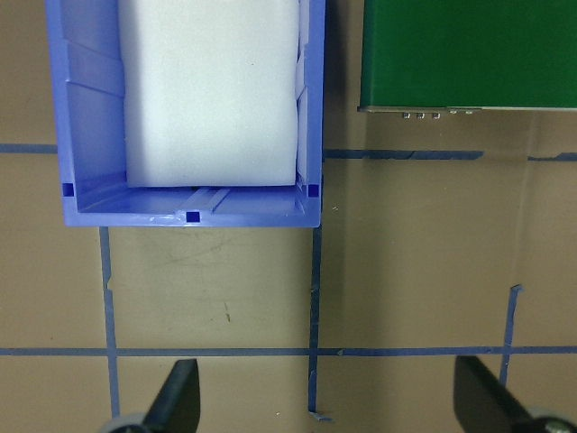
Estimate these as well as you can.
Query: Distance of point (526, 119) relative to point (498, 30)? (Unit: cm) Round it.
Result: Around 13 centimeters, point to point.
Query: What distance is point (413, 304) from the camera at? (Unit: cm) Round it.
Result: It's roughly 49 centimeters from the lens.
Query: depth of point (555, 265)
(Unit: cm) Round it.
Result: The depth is 49 centimeters.
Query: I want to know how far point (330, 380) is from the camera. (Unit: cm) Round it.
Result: I'd say 51 centimeters.
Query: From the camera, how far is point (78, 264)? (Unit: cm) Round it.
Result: About 47 centimeters.
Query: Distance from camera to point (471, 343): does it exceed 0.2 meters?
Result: Yes
